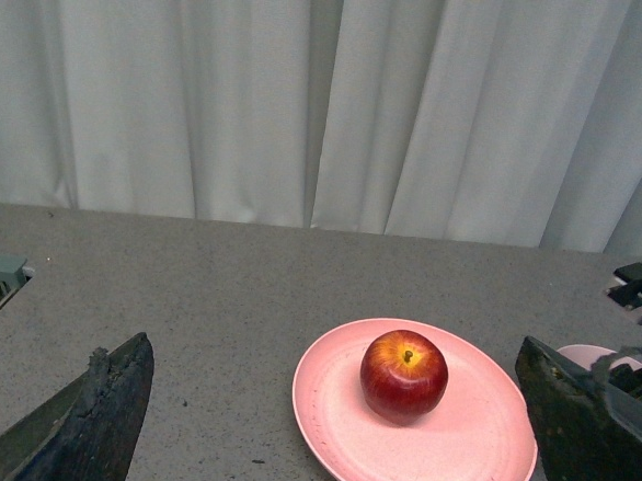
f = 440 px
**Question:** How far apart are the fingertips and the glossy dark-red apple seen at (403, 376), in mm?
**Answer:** around 302 mm

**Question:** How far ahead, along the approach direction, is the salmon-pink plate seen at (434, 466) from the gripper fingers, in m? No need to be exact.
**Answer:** around 0.16 m

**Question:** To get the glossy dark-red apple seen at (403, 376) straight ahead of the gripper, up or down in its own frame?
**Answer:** down

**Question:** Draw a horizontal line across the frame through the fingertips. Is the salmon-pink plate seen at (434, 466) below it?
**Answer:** yes

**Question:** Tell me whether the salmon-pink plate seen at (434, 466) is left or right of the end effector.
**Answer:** right

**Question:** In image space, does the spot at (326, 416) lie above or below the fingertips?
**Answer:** below

